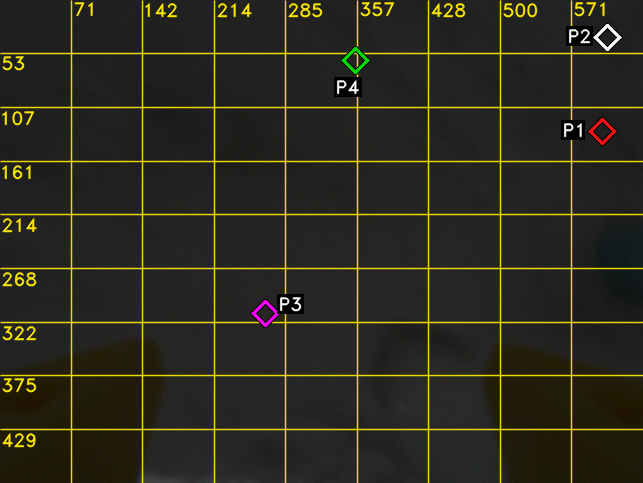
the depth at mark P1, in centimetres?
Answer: About 28.6 centimeters.
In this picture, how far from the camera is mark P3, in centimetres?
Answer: About 20.3 centimeters.
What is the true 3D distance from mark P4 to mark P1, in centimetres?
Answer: Around 19.8 centimeters, point to point.
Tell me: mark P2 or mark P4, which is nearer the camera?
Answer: Mark P4 is closest.
